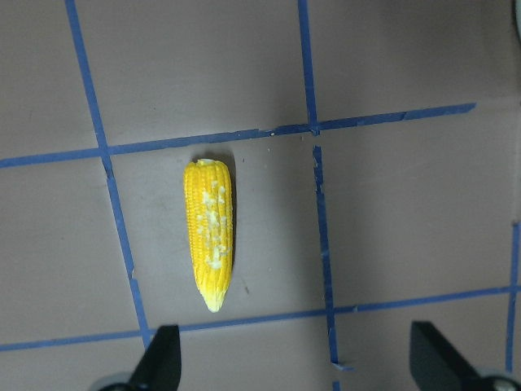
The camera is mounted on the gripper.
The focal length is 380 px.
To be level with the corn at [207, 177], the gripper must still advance 0.237 metres.
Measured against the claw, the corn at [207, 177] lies left.
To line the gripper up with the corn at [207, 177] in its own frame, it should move 0.072 metres to the left and 0.052 metres up.
